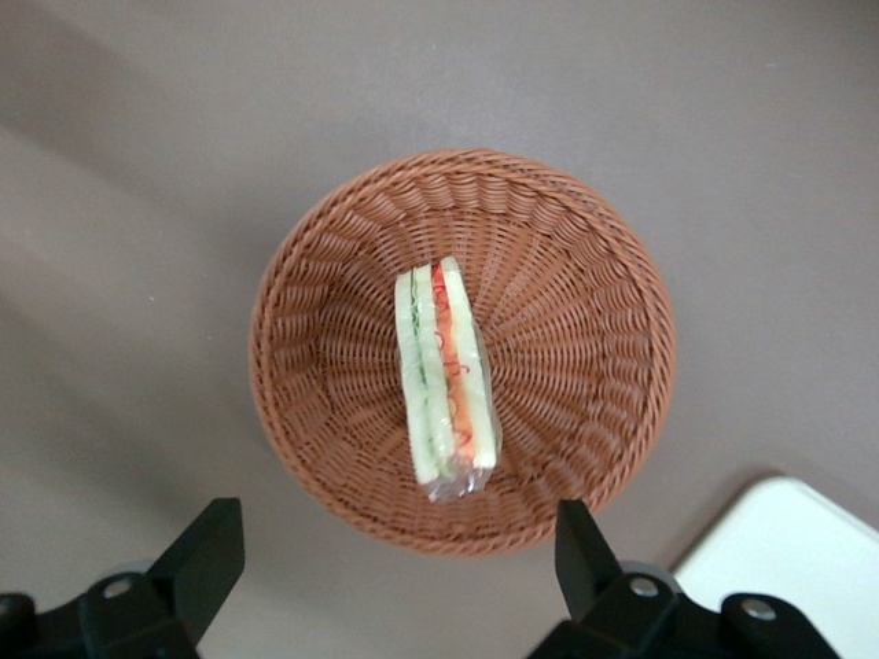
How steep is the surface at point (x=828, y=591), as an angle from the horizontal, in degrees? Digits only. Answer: 0
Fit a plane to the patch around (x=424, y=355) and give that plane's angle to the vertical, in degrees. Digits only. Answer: 44
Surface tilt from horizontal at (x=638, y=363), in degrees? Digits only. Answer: 67
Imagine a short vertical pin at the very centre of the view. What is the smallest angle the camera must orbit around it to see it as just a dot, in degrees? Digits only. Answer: 13
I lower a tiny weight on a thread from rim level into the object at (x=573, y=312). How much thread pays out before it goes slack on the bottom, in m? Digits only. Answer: 0.046
